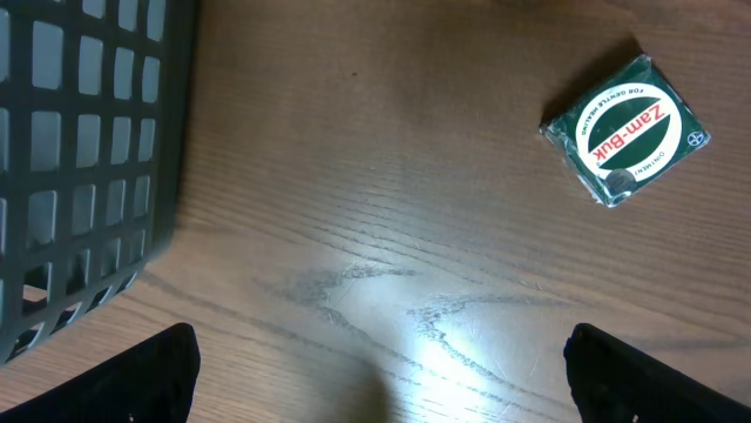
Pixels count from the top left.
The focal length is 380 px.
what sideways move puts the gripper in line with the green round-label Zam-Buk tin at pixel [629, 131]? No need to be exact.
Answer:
0.14 meters to the right
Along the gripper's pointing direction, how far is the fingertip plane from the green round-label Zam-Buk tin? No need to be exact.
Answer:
0.14 meters
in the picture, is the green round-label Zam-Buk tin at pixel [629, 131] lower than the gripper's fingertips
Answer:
no
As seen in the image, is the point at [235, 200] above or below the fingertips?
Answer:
above
